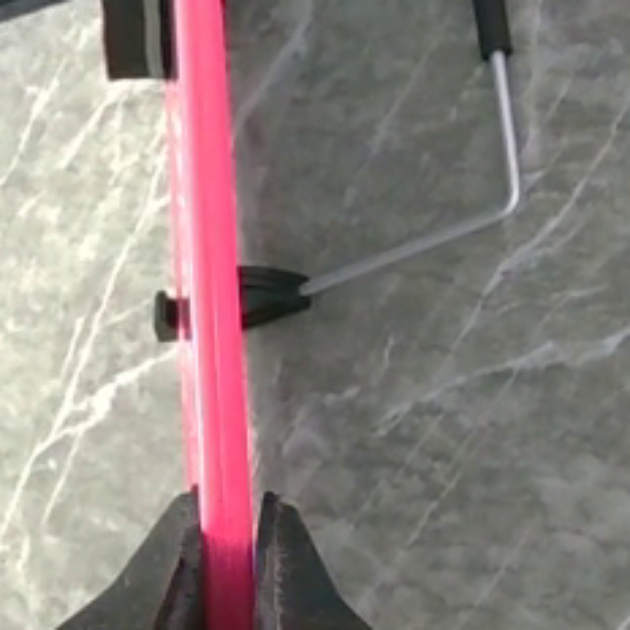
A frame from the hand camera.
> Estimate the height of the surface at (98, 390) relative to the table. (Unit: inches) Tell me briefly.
It's 0.0 inches up.
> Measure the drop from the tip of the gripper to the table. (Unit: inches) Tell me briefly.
I'd estimate 7.8 inches.
